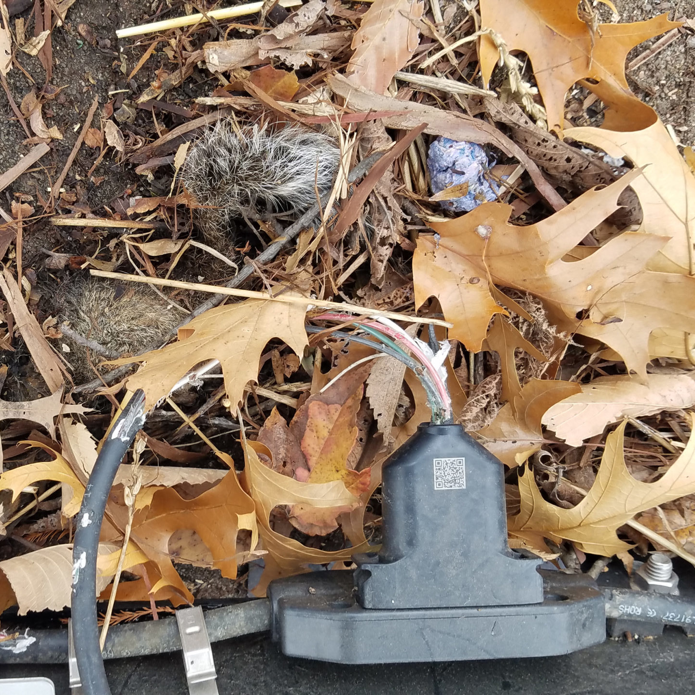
What is the true 3D distance from the dry oak leaf at (590, 280) to the clump of brown fur at (256, 173), in cm? Don't use digits.
Twelve centimetres
How far off is the crumpled blue paper at (461, 173) from the wood chip at (33, 335), in cm? Don't use digits.
Sixteen centimetres
What's the camera depth reading for the dry oak leaf at (590, 280), in cm? Don't use digits.
Twenty-six centimetres
For the log: distance between the spot at (217, 108) and the spot at (74, 137), in cm? Don't use digits.
Five centimetres
Please tell me the depth of the crumpled blue paper at (461, 173) as seen from the camera. Report lengths in cm. Don't use digits.
Twenty-eight centimetres
What distance is there between the spot at (161, 366) and the spot at (685, 223), in cm? Don't use digits.
Eighteen centimetres
